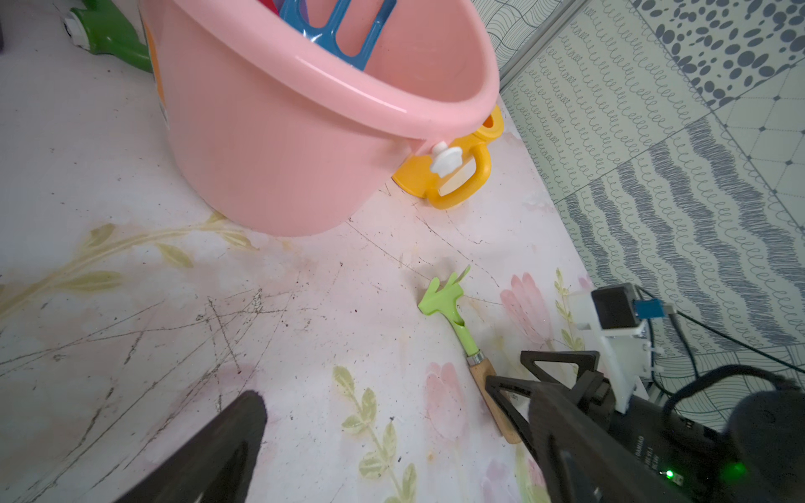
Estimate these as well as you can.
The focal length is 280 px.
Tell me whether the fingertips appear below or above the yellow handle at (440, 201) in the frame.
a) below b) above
a)

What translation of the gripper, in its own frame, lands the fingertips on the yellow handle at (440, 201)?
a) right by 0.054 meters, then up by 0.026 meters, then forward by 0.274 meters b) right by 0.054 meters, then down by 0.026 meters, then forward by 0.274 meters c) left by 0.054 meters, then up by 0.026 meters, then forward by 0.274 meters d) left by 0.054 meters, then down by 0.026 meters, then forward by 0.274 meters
b)

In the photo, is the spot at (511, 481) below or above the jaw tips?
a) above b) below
b)

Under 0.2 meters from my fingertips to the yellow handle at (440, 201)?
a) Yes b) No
b)

